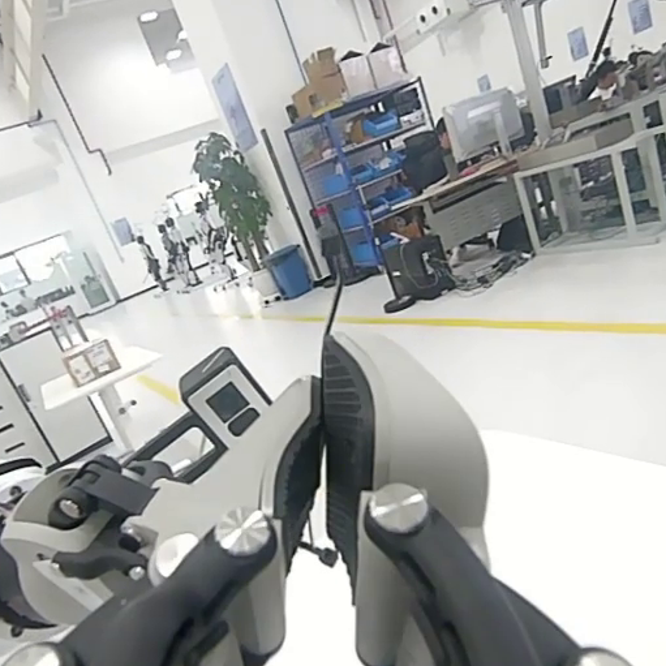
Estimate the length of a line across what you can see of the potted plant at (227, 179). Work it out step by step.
Physical size ~ 117.4 cm
Edges: (203, 139), (268, 246)
Apparent size = sqrt((268 - 203)**2 + (246 - 139)**2) = 125 px
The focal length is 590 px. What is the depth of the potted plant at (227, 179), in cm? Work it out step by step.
Depth = focal length * physical size / apparent size = 590 * 117.4 / 125 = 554.1 cm
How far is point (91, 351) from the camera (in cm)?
285.3
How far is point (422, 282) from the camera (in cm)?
411.2
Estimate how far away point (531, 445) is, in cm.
76.1
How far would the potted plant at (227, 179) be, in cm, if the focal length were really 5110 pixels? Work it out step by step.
Depth = focal length * physical size / apparent size = 5110 * 117.4 / 125 = 4799.3 cm
